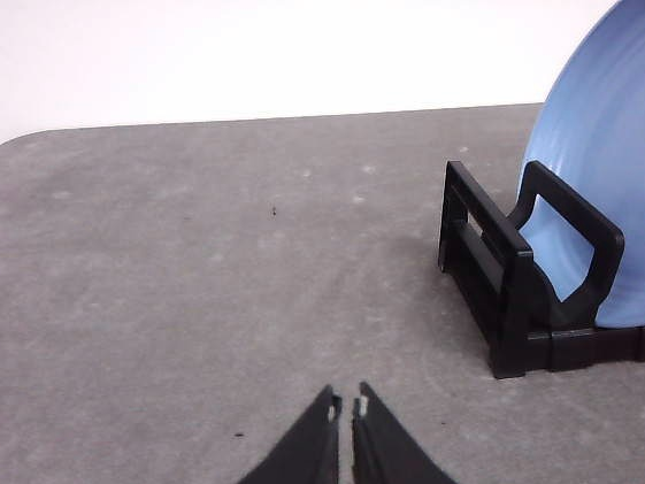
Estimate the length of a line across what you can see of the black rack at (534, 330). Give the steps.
Physical size ≈ 11.2 cm
Edge pixels: (555, 175), (578, 367)
Size in pixels = √((578 − 555)² + (367 − 175)²) = 193 px
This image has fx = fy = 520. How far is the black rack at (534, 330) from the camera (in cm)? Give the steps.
Distance from the camera = focal length × physical size ÷ size in pixels = 520 × 11.2 ÷ 193 = 30.2 cm
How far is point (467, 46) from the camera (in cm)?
67.2
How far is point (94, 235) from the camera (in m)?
0.442
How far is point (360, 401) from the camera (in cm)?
11.4
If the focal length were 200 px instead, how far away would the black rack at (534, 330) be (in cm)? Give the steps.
Distance from the camera = focal length × physical size ÷ size in pixels = 200 × 11.2 ÷ 193 = 11.6 cm
